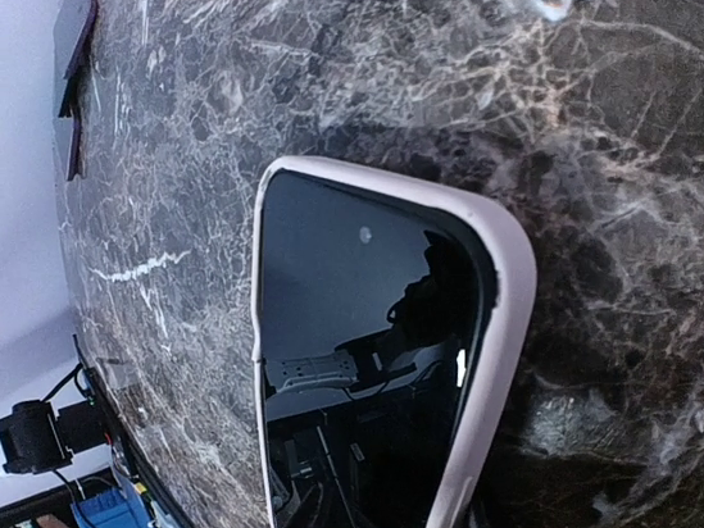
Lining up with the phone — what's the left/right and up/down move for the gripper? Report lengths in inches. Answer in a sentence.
Jog 0.0 inches left and 2.0 inches up.
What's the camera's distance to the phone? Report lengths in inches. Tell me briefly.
Somewhere near 3.2 inches.
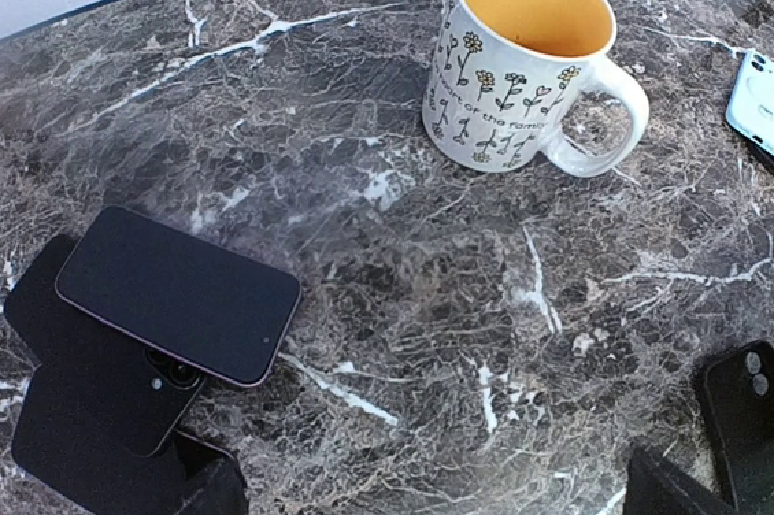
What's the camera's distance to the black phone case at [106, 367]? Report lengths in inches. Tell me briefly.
Somewhere near 8.5 inches.
